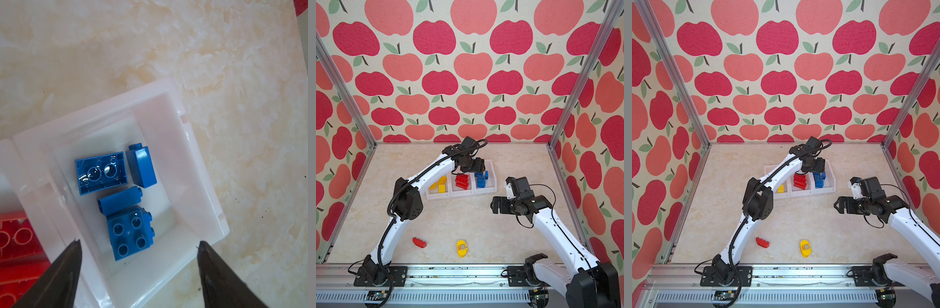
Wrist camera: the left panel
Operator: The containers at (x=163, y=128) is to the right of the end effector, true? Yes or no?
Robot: Yes
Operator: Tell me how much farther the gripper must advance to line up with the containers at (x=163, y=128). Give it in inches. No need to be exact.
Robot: 4 in.
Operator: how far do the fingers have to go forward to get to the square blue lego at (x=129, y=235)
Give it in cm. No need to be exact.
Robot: Something like 4 cm.
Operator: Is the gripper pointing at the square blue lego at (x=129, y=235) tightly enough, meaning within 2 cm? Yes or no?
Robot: No
